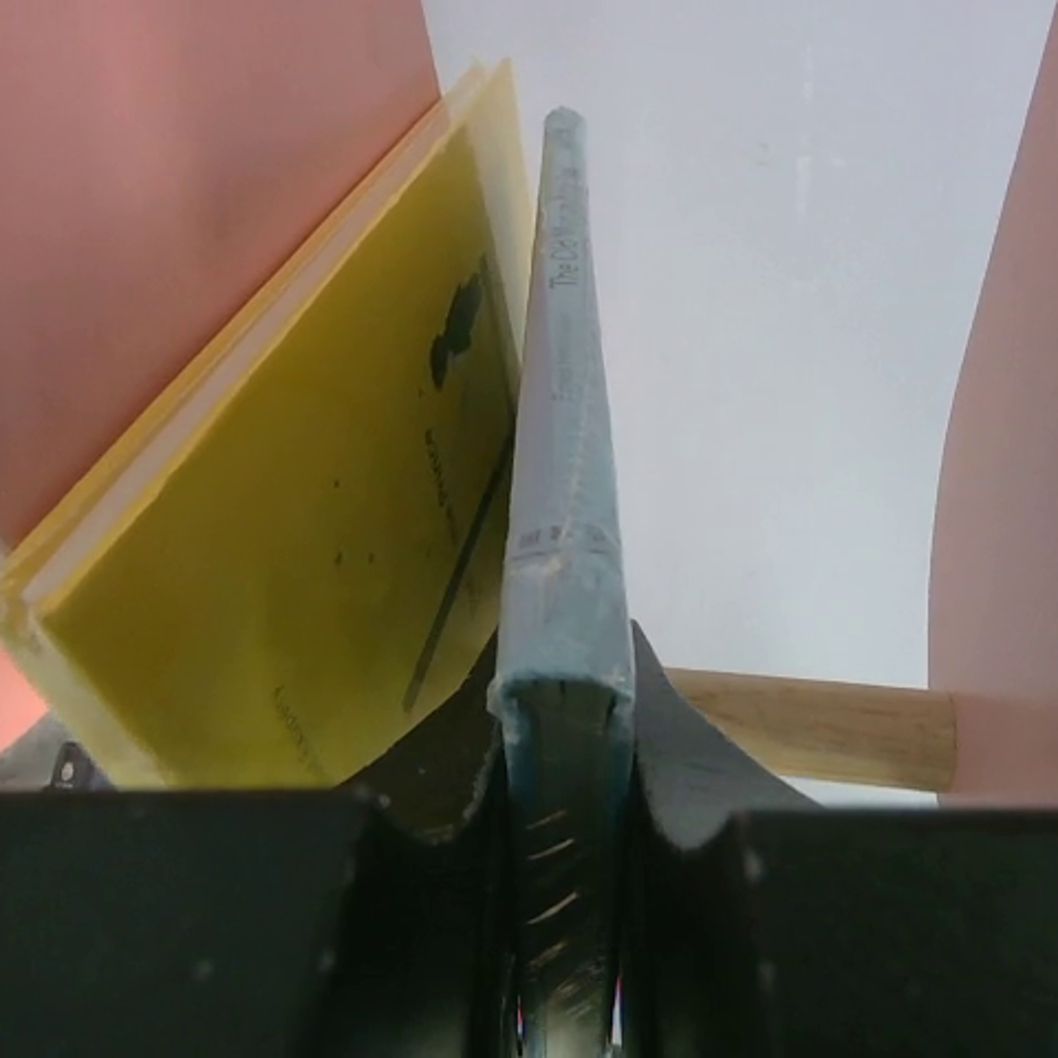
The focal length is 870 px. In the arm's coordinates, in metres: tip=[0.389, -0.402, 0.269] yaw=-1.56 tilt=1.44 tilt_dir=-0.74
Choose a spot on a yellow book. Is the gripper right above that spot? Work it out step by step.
Yellow book: pixel (303, 552)
Where the gripper would land: (323, 631)
Gap right in the image: about -0.006 m
Gap up in the image: about 0.015 m
Image right, in the arm's axes = (cos(yaw), sin(yaw)) = (cos(-1.56), sin(-1.56)) = (0.011, -1.000)
Image up, in the arm's axes = (-sin(yaw), cos(yaw)) = (1.000, 0.011)
Move = gap right * image right + gap up * image up = -0.006 * (0.011, -1.000) + 0.015 * (1.000, 0.011) = (0.015, 0.006) m
Target = tip + move = (0.389, -0.402) + (0.015, 0.006) = (0.404, -0.396) m
Distance to move = sqrt(0.015^2 + 0.006^2) = 0.016 m
Lined up (within 0.02 m)? 0.016 < 0.02, so yes
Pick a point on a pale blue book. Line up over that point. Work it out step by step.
Pale blue book: pixel (563, 441)
Where the gripper would land: (323, 631)
Gap right in the image: about -0.039 m (measured in the arm's xy plane; from this camera angle, the point appears right of the landing spot)
Gap up in the image: about 0.032 m
Image right, in the arm's axes = (cos(yaw), sin(yaw)) = (cos(-1.56), sin(-1.56)) = (0.011, -1.000)
Image up, in the arm's axes = (-sin(yaw), cos(yaw)) = (1.000, 0.011)
Move = gap right * image right + gap up * image up = -0.039 * (0.011, -1.000) + 0.032 * (1.000, 0.011) = (0.032, 0.039) m
Target = tip + move = (0.389, -0.402) + (0.032, 0.039) = (0.421, -0.363) m
Distance to move = sqrt(0.032^2 + 0.039^2) = 0.050 m
Lined up before moving (within 0.02 m)? 0.050 >= 0.02, so no
